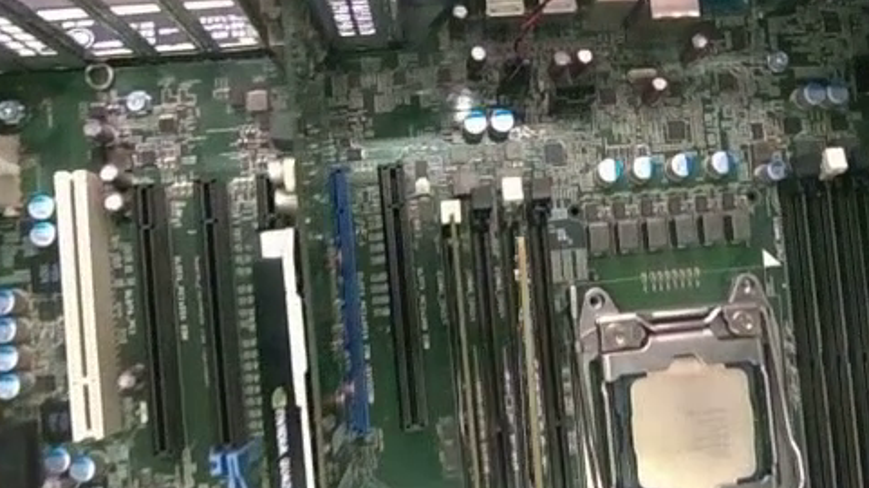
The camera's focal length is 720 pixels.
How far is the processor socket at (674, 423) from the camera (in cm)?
26.0
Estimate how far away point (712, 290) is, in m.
0.26
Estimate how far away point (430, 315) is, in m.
0.25
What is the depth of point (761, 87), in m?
0.26
